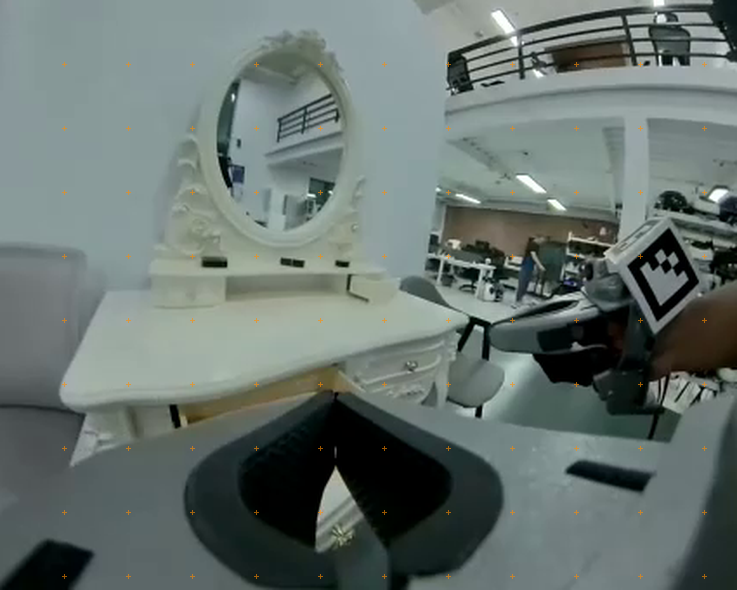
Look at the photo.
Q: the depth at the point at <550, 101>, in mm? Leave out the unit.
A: 2048
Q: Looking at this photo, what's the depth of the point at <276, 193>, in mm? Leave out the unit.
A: 739
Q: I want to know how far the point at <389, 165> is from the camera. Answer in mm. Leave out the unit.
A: 998
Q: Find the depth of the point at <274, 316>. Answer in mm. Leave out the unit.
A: 592
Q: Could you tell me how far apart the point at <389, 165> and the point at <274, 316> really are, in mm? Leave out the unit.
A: 775
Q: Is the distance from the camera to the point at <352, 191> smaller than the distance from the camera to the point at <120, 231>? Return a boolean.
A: False
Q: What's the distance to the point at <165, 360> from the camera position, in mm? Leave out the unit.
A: 333
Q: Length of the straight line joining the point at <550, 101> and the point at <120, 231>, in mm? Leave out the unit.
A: 3503
